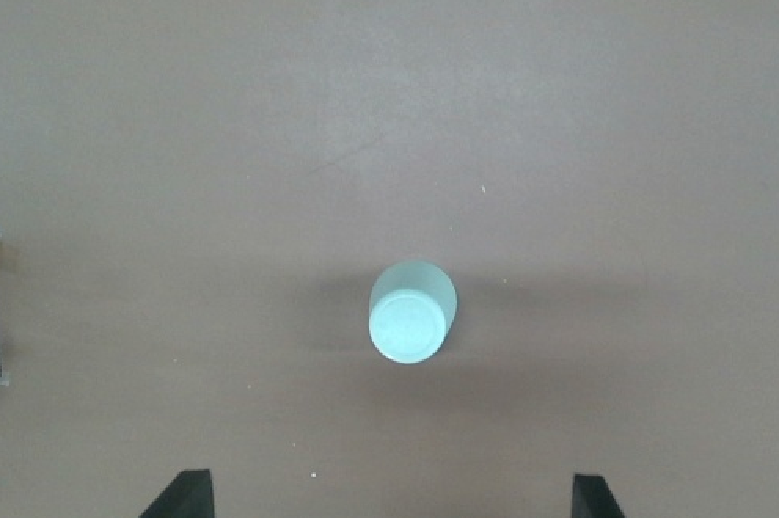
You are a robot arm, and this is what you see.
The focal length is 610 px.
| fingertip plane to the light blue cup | 27.7cm |
